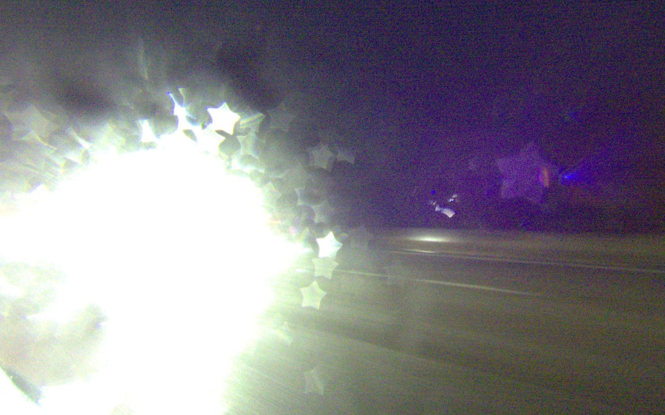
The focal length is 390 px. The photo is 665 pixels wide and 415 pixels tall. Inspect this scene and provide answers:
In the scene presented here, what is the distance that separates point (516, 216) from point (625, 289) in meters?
4.96

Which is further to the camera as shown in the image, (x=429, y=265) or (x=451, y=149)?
(x=451, y=149)

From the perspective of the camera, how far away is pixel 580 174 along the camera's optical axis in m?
32.1

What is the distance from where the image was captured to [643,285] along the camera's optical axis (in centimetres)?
674

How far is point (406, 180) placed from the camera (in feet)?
152

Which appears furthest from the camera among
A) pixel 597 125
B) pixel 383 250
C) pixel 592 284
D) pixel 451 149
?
pixel 451 149

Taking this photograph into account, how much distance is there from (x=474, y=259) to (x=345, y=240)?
19.2ft

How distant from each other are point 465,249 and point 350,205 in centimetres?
4055

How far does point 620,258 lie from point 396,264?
5.50 m

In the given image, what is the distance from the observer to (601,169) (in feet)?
103

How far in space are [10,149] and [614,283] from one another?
910cm

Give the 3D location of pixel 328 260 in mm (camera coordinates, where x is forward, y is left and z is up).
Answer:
(10891, 95, -1472)

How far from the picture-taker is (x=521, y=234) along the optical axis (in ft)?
36.4

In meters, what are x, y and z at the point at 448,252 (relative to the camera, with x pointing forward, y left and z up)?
(12.30, -3.74, -1.40)

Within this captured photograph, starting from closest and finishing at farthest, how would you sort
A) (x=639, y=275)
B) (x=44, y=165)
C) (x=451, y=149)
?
(x=44, y=165), (x=639, y=275), (x=451, y=149)

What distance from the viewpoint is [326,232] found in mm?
16161

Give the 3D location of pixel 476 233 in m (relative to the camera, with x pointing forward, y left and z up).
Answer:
(11.98, -4.53, -0.79)

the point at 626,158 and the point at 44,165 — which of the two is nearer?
the point at 44,165

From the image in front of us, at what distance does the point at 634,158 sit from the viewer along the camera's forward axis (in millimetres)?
29511

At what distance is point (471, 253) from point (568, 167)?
86.6 feet

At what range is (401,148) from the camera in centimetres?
4516

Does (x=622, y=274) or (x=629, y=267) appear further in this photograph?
(x=629, y=267)

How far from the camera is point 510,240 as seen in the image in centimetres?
1129
